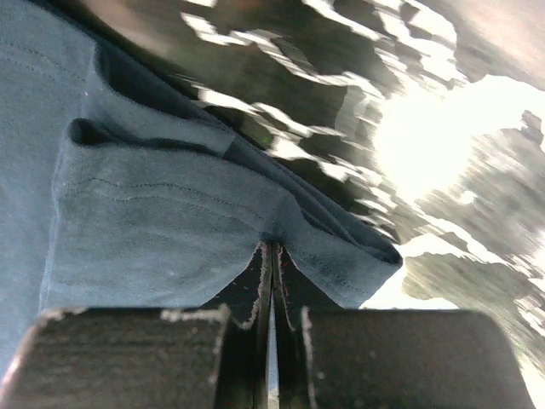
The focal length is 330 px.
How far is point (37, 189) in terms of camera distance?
0.512ft

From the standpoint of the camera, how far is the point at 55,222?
0.156 metres

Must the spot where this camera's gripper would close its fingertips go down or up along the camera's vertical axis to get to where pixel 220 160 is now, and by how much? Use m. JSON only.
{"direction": "up", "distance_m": 0.038}

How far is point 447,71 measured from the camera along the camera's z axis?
11.3 centimetres

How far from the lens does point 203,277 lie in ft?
0.529

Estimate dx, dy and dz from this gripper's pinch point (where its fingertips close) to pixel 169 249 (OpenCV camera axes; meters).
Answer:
(-0.048, 0.000, 0.006)

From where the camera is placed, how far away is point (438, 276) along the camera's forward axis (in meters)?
0.144

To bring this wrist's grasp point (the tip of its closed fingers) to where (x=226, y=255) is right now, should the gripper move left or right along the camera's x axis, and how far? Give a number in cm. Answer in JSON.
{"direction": "left", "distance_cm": 2.1}

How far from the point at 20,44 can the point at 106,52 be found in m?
0.034

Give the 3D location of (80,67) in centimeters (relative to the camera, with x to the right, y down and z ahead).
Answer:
(-7.6, -5.5, 12.9)

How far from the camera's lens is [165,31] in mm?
123

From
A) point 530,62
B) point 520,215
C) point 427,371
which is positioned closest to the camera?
point 427,371

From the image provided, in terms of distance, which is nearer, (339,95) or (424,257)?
(339,95)

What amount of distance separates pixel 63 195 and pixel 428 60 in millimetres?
155

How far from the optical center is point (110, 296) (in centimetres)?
17.8

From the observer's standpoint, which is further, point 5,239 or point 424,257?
point 5,239

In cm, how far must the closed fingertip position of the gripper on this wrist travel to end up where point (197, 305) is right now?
5.5

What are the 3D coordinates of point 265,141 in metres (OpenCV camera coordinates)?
(-0.004, -0.027, 0.134)

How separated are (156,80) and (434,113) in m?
0.105

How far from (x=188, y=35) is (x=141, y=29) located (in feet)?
0.061

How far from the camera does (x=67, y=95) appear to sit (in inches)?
5.33

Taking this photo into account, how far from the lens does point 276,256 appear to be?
0.416ft

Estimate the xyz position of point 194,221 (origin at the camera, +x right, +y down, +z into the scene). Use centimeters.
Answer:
(-3.5, 0.6, 14.5)

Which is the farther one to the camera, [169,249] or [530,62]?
[169,249]

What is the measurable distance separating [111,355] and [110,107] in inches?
4.73

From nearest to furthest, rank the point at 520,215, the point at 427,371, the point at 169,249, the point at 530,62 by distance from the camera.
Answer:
1. the point at 427,371
2. the point at 530,62
3. the point at 520,215
4. the point at 169,249
